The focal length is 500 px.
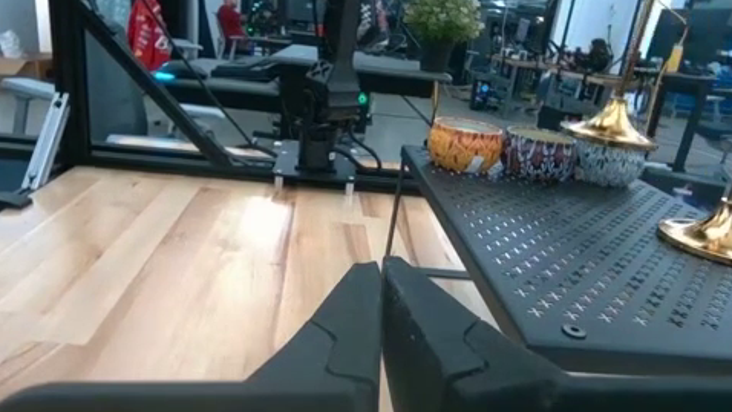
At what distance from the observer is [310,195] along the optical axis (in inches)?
28.47

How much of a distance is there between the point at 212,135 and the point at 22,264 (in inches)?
14.06

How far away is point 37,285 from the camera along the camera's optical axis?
42.2 centimetres

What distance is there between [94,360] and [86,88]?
0.497 metres

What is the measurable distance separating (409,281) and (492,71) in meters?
4.163

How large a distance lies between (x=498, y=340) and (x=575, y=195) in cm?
37.0

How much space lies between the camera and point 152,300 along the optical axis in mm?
425

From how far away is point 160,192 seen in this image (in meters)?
0.662

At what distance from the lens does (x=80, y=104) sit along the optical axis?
70.2 centimetres

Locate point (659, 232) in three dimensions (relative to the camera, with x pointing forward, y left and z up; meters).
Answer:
(0.338, -0.194, -0.017)

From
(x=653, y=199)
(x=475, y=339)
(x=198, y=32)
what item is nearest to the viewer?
(x=475, y=339)

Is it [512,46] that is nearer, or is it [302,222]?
[302,222]

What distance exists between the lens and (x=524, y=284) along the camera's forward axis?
0.243m

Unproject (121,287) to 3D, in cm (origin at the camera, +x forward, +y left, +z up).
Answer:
(43.9, 22.1, -7.3)

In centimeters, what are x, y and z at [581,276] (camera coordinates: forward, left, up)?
(26.1, -11.0, -3.6)

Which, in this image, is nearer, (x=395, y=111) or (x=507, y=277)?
(x=507, y=277)

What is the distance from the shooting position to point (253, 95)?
127.4 centimetres

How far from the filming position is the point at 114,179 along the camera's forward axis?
68.7 cm

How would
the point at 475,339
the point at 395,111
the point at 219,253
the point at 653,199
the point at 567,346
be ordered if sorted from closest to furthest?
the point at 475,339, the point at 567,346, the point at 653,199, the point at 219,253, the point at 395,111

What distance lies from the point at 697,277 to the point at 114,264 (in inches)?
18.48

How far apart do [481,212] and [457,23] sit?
1016 millimetres

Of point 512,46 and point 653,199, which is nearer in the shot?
point 653,199

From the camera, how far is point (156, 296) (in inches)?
16.96
